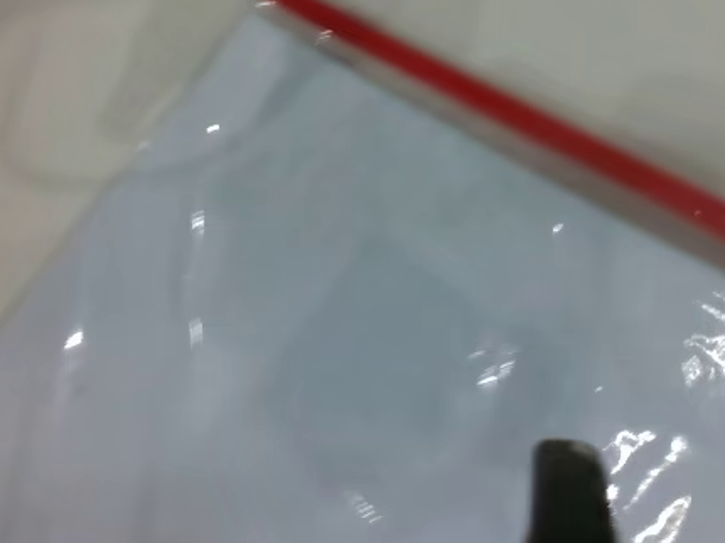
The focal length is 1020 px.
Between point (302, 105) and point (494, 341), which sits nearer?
point (494, 341)

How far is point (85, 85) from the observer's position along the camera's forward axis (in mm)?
397

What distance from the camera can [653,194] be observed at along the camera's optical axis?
265mm

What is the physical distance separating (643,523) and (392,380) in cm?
7.8

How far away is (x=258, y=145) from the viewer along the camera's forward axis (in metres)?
0.342

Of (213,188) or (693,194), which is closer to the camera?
(693,194)

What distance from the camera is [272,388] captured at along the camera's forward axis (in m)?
0.302

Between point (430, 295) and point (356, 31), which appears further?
point (356, 31)

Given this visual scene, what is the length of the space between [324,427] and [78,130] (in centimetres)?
16.9

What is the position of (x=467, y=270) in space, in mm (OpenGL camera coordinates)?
(29, 0, -285)

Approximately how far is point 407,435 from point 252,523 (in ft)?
0.168

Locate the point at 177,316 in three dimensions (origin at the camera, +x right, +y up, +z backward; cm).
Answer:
(-5.9, -1.4, -33.1)

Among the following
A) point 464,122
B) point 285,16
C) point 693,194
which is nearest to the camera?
point 693,194

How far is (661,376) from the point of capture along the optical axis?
9.74 inches

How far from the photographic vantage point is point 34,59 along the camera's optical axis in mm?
420

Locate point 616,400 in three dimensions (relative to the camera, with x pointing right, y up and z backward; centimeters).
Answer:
(6.2, -3.2, -25.1)

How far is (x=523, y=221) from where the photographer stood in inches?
11.09

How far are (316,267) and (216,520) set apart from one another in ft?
0.255

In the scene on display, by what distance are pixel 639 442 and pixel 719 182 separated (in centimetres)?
6.9

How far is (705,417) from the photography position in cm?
23.9

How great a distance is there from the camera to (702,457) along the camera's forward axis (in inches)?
9.30

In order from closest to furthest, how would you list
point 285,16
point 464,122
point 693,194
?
point 693,194 < point 464,122 < point 285,16
